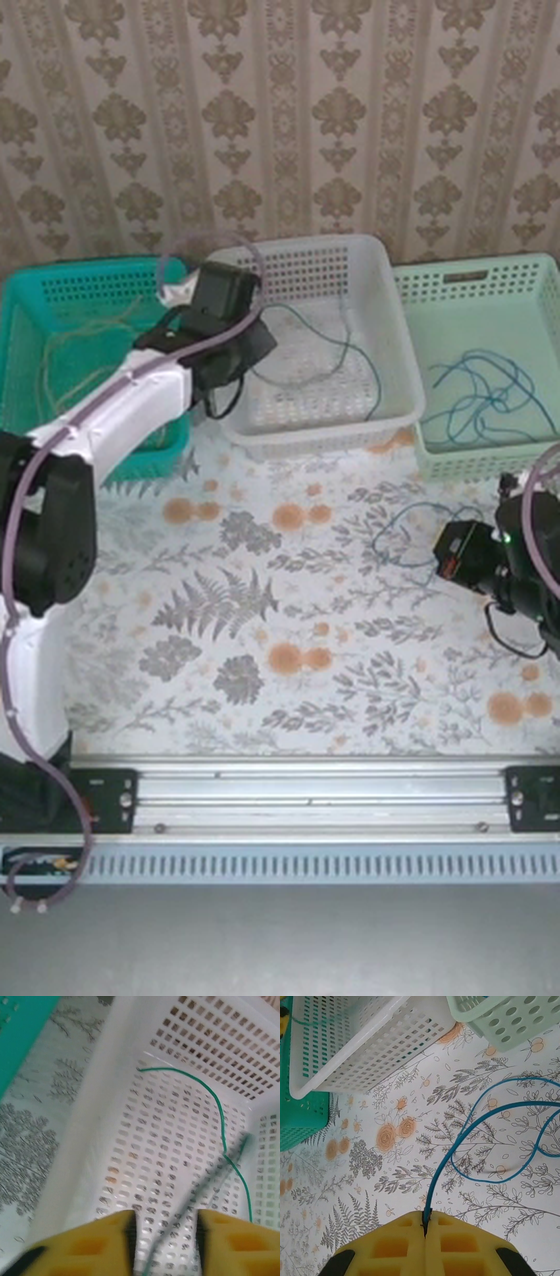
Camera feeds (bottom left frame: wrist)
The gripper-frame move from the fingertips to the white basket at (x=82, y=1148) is 41 mm left, 18 mm up and 27 mm forward.
